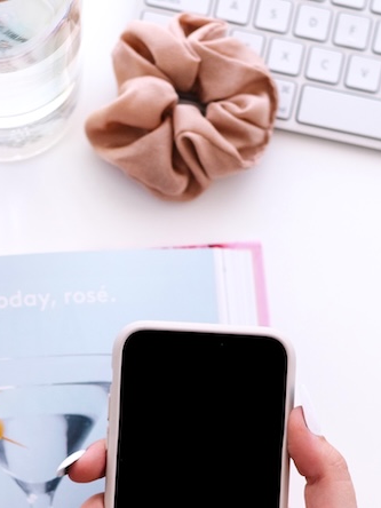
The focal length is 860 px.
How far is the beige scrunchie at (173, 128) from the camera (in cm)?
53.8
